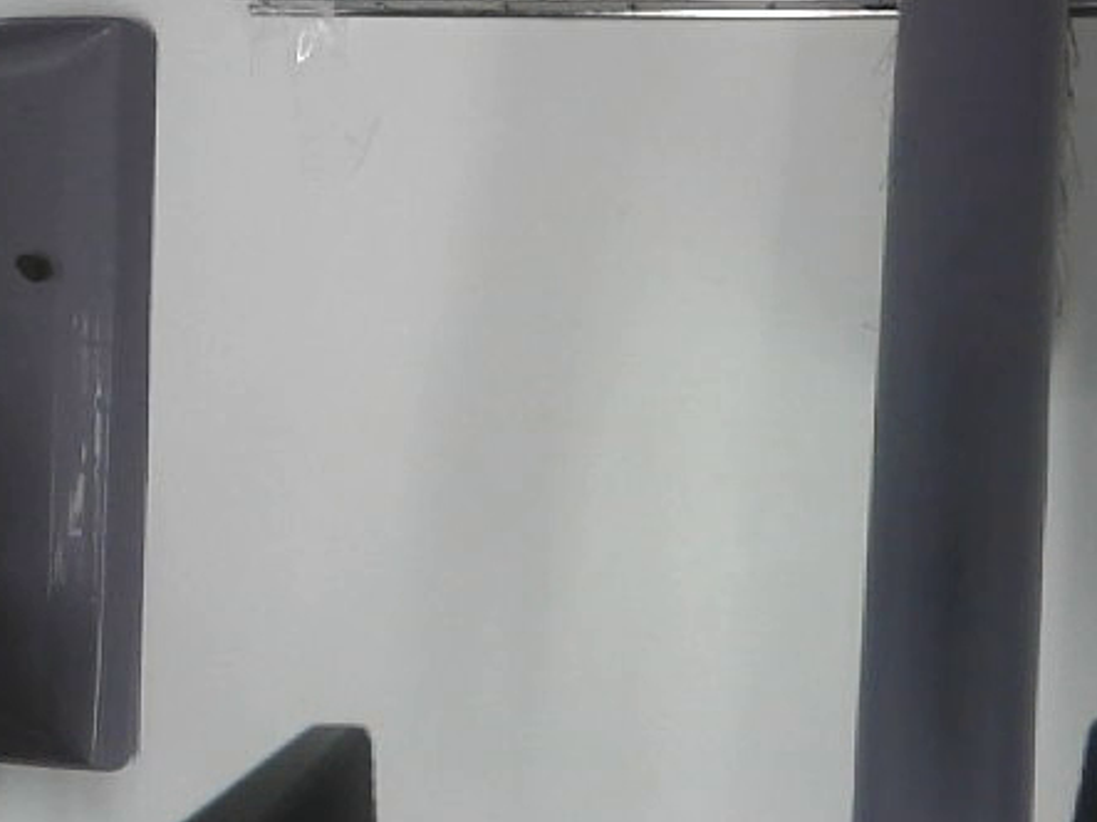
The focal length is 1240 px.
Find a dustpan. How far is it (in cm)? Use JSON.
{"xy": [55, 308], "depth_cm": 37.6}
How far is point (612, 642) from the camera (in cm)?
33.8
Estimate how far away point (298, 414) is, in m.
0.359
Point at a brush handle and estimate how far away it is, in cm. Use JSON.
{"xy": [959, 558], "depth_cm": 18.9}
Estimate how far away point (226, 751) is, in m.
0.372
